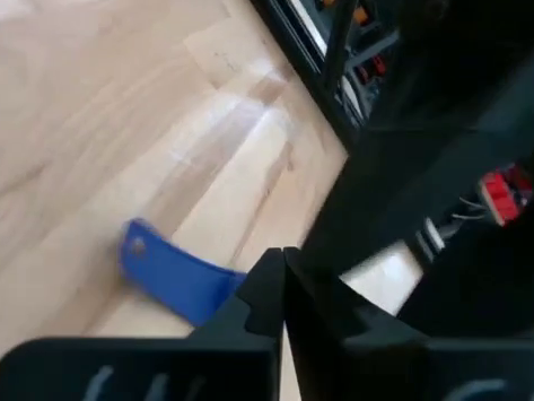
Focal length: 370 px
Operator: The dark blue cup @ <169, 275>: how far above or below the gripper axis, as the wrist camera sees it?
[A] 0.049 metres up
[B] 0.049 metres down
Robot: B
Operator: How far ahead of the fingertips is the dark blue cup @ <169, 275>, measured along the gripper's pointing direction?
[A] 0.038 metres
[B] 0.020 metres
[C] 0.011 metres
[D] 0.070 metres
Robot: D
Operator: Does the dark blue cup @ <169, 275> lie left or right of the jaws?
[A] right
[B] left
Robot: B
